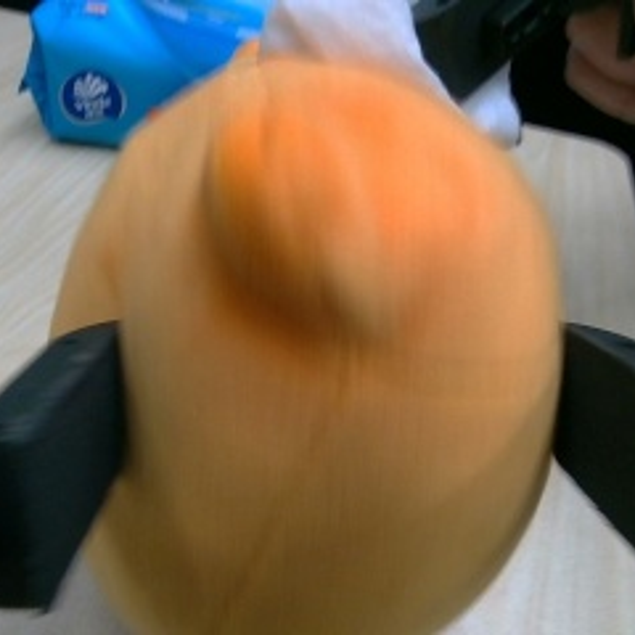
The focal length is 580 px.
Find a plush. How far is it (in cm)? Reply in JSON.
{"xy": [313, 257], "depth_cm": 7.0}
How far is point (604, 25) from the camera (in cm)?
17.0
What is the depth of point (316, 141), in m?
0.07
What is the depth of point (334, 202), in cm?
7.0
